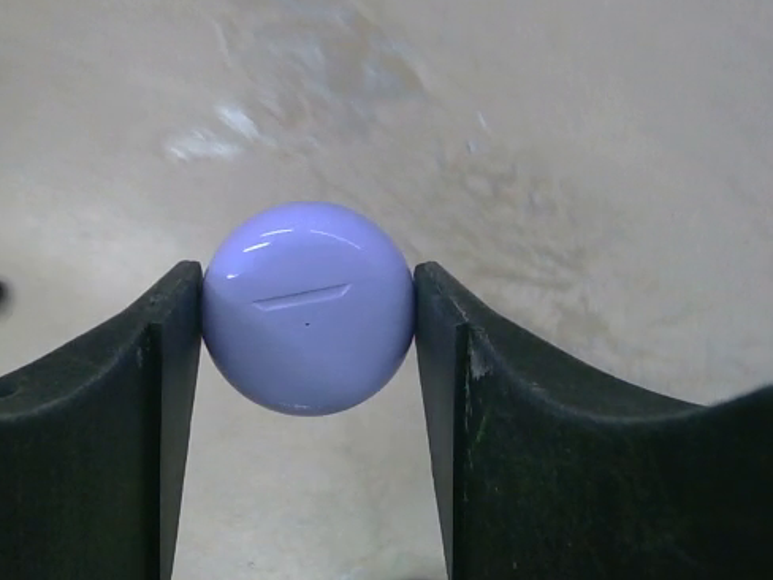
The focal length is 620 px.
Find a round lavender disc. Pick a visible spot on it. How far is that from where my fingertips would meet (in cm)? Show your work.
Where the fingertips would meet: pixel (309, 275), depth ≈ 15.0 cm
Round lavender disc: pixel (309, 287), depth ≈ 13.3 cm
Forward = object depth − fingertip depth = 13.3 − 15.0 = -1.7 cm
Right of the fingertips ≈ 0.0 cm
Down from the fingertips ≈ 0.1 cm
Straight-line distance = √(forward² + right² + down²) = √((-1.7)² + 0.0² + 0.1²) = 1.7 cm
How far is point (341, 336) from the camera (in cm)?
13.4
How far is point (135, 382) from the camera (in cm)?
9.0
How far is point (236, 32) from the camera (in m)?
0.289
